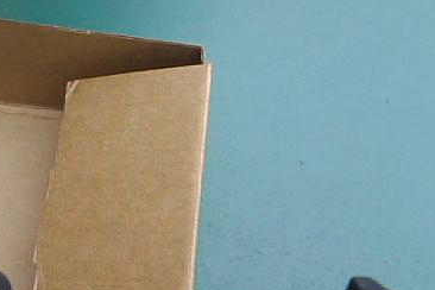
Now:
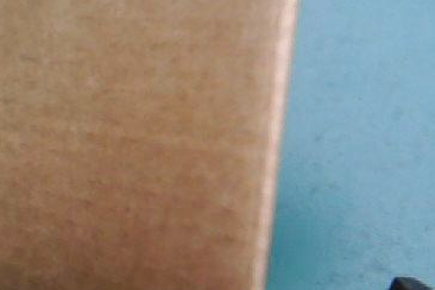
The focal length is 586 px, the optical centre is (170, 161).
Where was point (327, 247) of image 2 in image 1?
[232, 243]
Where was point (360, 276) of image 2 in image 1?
[249, 256]
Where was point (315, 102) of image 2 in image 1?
[222, 177]
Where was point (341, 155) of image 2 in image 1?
[236, 200]
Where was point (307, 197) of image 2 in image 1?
[221, 220]
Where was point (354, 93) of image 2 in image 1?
[239, 173]
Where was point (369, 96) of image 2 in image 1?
[246, 174]
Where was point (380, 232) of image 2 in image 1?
[256, 235]
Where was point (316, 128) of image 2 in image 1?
[224, 188]
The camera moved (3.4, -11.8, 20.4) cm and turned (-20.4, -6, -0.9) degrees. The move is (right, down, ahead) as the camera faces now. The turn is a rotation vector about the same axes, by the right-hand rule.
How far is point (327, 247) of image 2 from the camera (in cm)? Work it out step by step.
Match in image 1: (232, 243)
Lens distortion: small
Corrected for the turn = (232, 243) rotated by (20.4, 6, 0.9) degrees = (297, 33)
Disparity in y = 33 - 247 = -214 px
Pixels from centre = 33 - 161 = -128 px
Depth = (focal length × move down - pixels from centre × move ahead) / disparity = (586 × (-11.8) - (-128) × 20.4) / (-214) = (-6914.8 - (-2611.2)) / (-214) = -4303.6 / (-214) = 20.1 cm
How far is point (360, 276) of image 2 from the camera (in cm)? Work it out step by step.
Match in image 1: (249, 256)
Lens distortion: small
Corrected for the turn = (249, 256) rotated by (20.4, 6, 0.9) degrees = (314, 46)
Disparity in y = 46 - 276 = -230 px
Pixels from centre = 46 - 161 = -115 px
Depth = (focal length × move down - pixels from centre × move ahead) / disparity = (586 × (-11.8) - (-115) × 20.4) / (-230) = (-6914.8 - (-2346)) / (-230) = -4568.8 / (-230) = 19.9 cm
